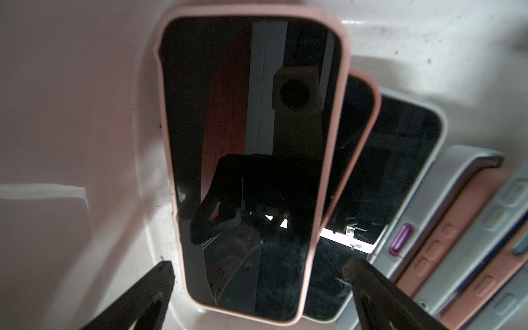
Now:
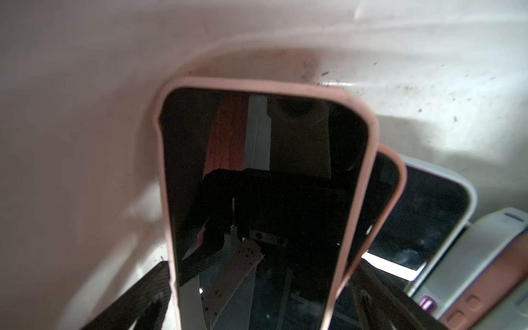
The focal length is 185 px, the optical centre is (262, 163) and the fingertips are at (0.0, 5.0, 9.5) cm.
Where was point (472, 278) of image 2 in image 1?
[443, 196]
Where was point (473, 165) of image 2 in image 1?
[449, 108]
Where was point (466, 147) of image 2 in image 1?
[441, 89]
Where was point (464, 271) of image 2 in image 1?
[436, 192]
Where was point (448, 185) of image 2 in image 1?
[422, 113]
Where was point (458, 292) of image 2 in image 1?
[431, 212]
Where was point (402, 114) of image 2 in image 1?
[380, 56]
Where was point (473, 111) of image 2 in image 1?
[444, 53]
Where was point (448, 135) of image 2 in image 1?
[424, 77]
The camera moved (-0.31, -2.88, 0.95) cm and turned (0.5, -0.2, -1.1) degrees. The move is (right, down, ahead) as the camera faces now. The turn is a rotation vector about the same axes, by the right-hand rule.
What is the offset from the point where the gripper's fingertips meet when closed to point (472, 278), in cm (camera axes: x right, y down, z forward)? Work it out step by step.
Match in image 1: (443, 196)
Lens distortion: small
With the camera's turn undone = (443, 196) rotated by (-0.5, 0.2, 1.1) degrees = (444, 201)
Disparity in y = 201 - 278 = -77 px
Pixels from centre = 201 - 163 = 38 px
Depth = (focal length * move down - pixels from centre * move ahead) / disparity = (185 * (-2.88) - 38 * 0.95) / (-77) = (-532.8 - 36.1) / (-77) = -568.9 / (-77) = 7.4 cm
Right of the camera: about 8.4 cm
Down from the camera: about 4.3 cm
Offset = (right, down, depth) - fingertips = (8.4, 4.3, 7.4) - (0.0, 5.0, 9.5) = (8.4, -0.7, -2.1) cm
Is that point where the fingertips would close? no
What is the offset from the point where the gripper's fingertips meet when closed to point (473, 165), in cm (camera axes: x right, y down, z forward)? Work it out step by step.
Match in image 1: (449, 108)
Lens distortion: small
With the camera's turn undone = (449, 108) rotated by (-0.5, 0.2, 1.1) degrees = (451, 113)
Disparity in y = 113 - 165 = -52 px
Pixels from centre = 113 - 163 = -50 px
Depth = (focal length * move down - pixels from centre * move ahead) / disparity = (185 * (-2.88) - (-50) * 0.95) / (-52) = (-532.8 - (-47.5)) / (-52) = -485.3 / (-52) = 9.3 cm
Right of the camera = (x - centre x) * depth / focal length = (473 - 262) * 9.3 / 185 = 10.6 cm
Down from the camera = (y - centre y) * depth / focal length = (165 - 163) * 9.3 / 185 = 0.1 cm
Offset = (right, down, depth) - fingertips = (10.6, 0.1, 9.3) - (0.0, 5.0, 9.5) = (10.6, -4.9, -0.2) cm
Is that point where the fingertips would close? no
